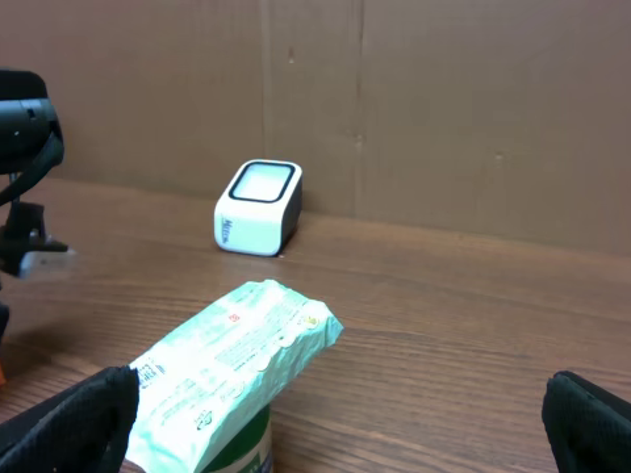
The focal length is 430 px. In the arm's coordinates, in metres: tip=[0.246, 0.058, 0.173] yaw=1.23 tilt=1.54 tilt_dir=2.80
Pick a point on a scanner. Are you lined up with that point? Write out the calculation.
Scanner: pixel (259, 208)
Going straight down, the gripper lands: below the picture
Offset right in the picture ≈ -0.097 m
Offset up in the picture ≈ 0.408 m
Picture right, in the arm's axes = (cos(yaw), sin(yaw)) = (cos(1.23), sin(1.23)) = (0.334, 0.942)
Picture up, in the arm's axes = (-sin(yaw), cos(yaw)) = (-0.942, 0.334)
Move = offset right * picture right + offset up * picture up = -0.097 * (0.334, 0.942) + 0.408 * (-0.942, 0.334) = (-0.417, 0.045) m
Target = tip + move = (0.246, 0.058) + (-0.417, 0.045) = (-0.171, 0.103) m
Length of the move = sqrt((-0.417)^2 + 0.045^2) = 0.419 m
Lined up (within 0.02 m)? 0.419 >= 0.02, so no
